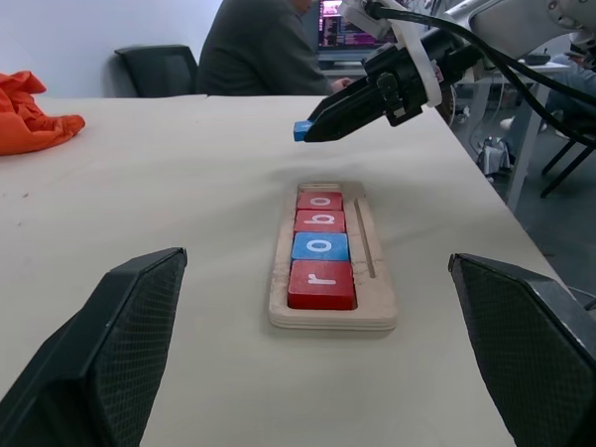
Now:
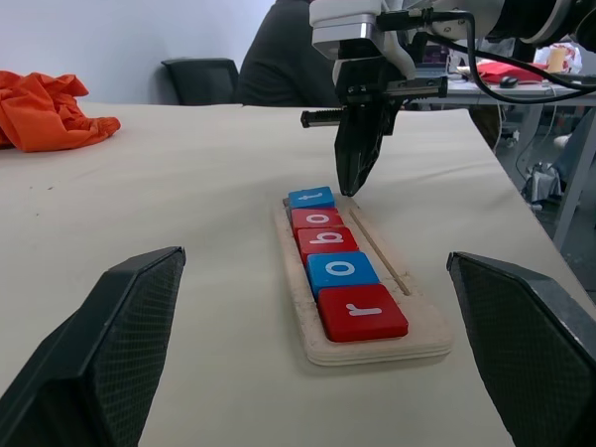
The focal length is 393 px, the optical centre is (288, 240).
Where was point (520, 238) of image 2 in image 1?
[489, 219]
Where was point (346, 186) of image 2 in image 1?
moved
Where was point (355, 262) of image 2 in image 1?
moved
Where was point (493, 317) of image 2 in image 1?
on the gripper
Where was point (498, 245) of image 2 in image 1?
[471, 227]
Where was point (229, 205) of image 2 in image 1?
[215, 202]
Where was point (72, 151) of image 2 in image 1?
[37, 153]
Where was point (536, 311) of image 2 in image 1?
on the gripper
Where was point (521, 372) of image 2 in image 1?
on the gripper
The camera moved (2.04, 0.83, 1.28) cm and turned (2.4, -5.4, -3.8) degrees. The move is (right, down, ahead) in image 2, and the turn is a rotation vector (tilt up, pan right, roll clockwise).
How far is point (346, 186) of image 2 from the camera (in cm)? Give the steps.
Match in image 1: it moved, so can't triangulate
Depth by eye ≈ 29.6 cm
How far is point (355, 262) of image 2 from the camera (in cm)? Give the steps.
Match in image 1: it moved, so can't triangulate
Depth by eye ≈ 21.4 cm
